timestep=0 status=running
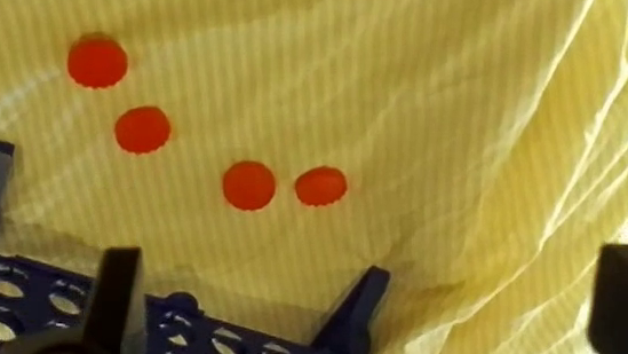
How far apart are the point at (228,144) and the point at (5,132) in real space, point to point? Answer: Looks like 13.1 cm.
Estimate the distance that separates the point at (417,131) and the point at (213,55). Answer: Roughly 12.7 cm in a straight line.
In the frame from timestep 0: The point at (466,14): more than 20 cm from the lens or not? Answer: Yes
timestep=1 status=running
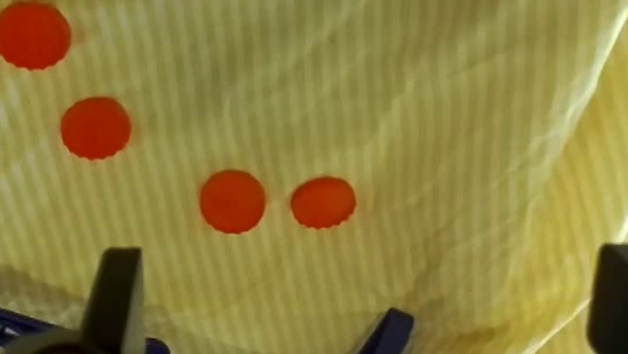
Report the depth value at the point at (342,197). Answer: Estimated at 41.8 cm.
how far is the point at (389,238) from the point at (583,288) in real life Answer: approx 9.2 cm
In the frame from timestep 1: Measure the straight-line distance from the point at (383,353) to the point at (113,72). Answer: Around 21.2 cm, point to point.
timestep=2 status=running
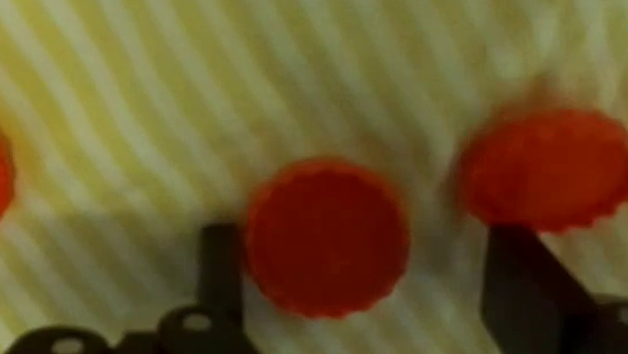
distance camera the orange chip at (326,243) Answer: Approximately 16.0 cm.
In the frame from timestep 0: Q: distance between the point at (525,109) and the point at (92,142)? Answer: I get 24.6 cm.
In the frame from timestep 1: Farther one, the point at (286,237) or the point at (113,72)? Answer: The point at (286,237), by depth.
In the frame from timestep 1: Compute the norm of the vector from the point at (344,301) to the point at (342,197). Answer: The distance is about 6.5 cm.
